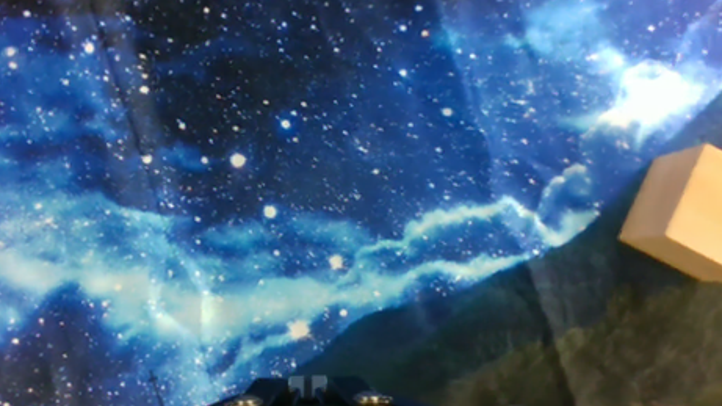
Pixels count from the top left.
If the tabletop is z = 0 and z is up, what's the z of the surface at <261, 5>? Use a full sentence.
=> The surface at <261, 5> is 0 millimeters above the tabletop.
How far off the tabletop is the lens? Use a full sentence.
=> The lens's height over the tabletop is 452 millimeters.
